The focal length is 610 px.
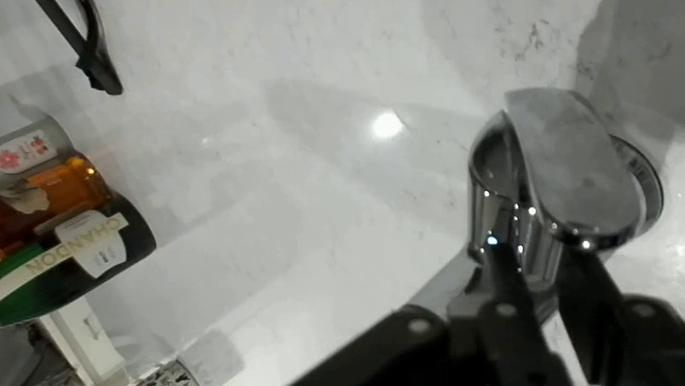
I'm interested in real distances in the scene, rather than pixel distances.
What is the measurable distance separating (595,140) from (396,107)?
0.579ft

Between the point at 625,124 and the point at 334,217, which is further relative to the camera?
the point at 334,217

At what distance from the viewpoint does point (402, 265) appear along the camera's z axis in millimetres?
410

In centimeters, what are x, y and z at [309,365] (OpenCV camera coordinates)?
(-3.5, 18.5, 66.0)

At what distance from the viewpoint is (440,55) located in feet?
0.945

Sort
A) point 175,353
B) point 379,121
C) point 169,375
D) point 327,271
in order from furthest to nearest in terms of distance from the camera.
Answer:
point 175,353
point 169,375
point 327,271
point 379,121

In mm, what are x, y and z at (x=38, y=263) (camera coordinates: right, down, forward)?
(-327, 77, 714)

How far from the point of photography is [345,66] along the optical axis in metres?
0.348

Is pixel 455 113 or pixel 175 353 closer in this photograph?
pixel 455 113

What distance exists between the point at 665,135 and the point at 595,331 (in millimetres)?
124

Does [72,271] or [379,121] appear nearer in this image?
[379,121]

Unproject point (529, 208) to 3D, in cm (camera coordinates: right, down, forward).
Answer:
(5.2, 0.4, 16.7)

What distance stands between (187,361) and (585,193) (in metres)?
1.067

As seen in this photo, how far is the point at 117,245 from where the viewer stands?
2.485 ft

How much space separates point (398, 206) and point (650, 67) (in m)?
0.193

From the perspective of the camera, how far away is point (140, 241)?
780 mm

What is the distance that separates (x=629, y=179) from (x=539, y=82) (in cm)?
11.0

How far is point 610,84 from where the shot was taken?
0.740ft

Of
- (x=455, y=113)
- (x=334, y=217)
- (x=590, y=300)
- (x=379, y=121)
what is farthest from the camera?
(x=334, y=217)

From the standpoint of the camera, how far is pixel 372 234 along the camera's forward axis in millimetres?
419

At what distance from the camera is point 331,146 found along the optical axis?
1.320 ft

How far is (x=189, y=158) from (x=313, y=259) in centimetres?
16.8

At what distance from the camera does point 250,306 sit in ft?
2.312
